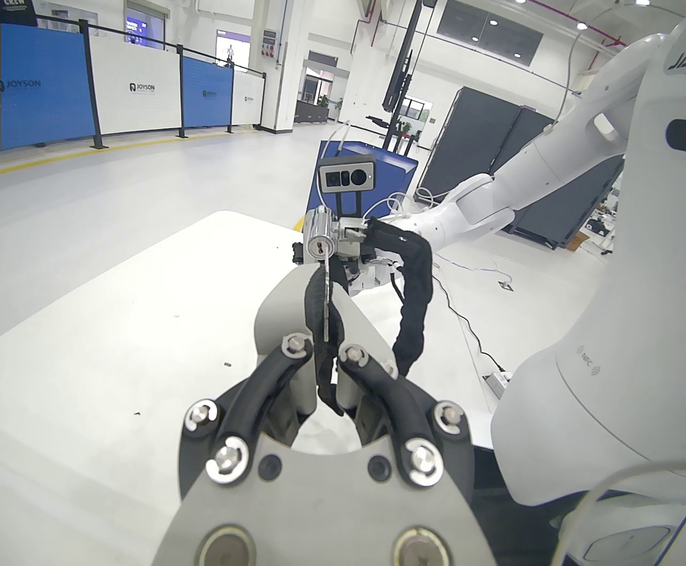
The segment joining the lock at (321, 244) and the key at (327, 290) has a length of 48 millimetres.
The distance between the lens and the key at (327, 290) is 128 millimetres.
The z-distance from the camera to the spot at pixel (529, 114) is 2948 millimetres.
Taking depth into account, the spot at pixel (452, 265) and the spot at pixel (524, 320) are 787 millimetres apart.
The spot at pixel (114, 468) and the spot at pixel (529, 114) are 4453 millimetres apart.
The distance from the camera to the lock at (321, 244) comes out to 166 millimetres.
